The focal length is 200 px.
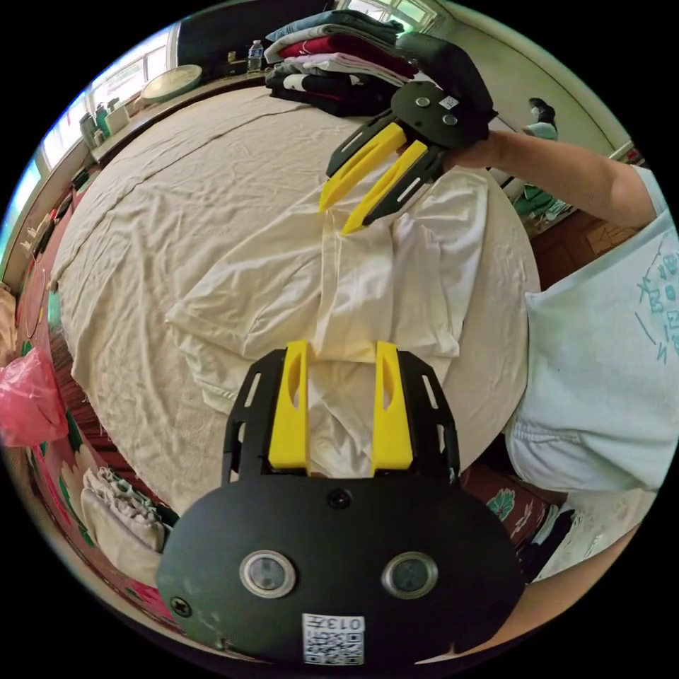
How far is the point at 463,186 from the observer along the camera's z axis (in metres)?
0.31

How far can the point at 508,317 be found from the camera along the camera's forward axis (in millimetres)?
266

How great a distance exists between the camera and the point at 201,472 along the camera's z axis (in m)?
0.14

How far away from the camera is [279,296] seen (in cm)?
18.3

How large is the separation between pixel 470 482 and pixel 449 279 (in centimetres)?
37.7

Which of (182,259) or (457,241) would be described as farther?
(457,241)

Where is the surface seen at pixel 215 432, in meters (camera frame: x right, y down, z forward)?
(-0.118, 0.081, 0.150)

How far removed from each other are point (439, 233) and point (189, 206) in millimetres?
349

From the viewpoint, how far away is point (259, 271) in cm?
17.9

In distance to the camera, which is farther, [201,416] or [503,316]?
[503,316]

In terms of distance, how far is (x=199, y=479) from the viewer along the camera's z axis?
136mm

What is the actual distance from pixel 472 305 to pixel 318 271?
0.710 feet

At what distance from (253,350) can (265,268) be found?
0.270 ft

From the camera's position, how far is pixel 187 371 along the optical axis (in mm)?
152

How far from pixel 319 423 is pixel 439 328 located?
172 mm

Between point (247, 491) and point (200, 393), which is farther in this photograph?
point (200, 393)

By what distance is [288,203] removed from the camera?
0.666ft

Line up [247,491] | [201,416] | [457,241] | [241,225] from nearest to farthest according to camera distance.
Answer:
1. [247,491]
2. [201,416]
3. [241,225]
4. [457,241]

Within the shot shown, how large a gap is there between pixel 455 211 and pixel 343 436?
15.69 inches

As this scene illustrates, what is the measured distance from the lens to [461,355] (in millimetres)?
225

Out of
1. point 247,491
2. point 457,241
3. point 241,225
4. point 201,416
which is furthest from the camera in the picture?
point 457,241

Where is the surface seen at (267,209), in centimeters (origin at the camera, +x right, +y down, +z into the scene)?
(-9.1, -16.1, 19.4)

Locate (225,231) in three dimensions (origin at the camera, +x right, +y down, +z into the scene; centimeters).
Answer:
(-13.2, -12.6, 17.8)
